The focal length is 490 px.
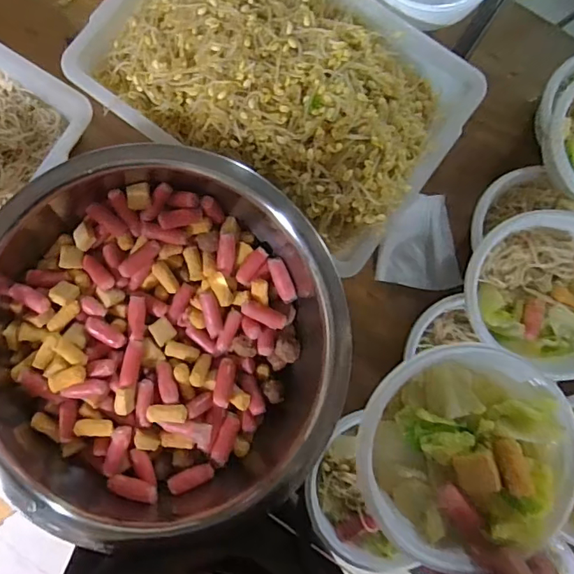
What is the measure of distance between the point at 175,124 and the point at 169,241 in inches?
5.31

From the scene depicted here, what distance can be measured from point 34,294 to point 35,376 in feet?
0.276

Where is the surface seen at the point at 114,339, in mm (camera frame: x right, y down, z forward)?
(-186, 56, 506)

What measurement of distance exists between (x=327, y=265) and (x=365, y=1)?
0.977 ft

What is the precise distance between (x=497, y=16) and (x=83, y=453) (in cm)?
72.9

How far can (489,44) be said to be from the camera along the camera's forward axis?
2.154 ft

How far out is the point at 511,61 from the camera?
25.59 inches

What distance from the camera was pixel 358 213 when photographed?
1.748 feet

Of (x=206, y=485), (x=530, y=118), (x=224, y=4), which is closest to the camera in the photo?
(x=224, y=4)

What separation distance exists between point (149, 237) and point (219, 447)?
0.234 metres

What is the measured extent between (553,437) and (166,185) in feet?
1.308

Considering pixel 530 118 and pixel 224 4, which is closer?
pixel 224 4

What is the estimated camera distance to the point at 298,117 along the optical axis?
0.500m

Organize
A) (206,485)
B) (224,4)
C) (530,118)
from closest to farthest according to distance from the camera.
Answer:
(224,4)
(206,485)
(530,118)

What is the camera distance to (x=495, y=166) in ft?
2.151

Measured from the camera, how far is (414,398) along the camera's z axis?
42.8 cm

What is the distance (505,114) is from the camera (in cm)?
65.4

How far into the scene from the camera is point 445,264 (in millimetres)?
640

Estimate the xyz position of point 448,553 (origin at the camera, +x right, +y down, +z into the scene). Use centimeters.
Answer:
(11.6, 19.9, 42.7)

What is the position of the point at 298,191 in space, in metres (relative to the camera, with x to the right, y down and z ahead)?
(0.009, -0.101, 0.514)

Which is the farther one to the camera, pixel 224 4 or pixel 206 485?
pixel 206 485

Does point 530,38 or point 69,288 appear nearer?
point 69,288

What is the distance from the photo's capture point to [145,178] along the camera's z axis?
50.3 centimetres
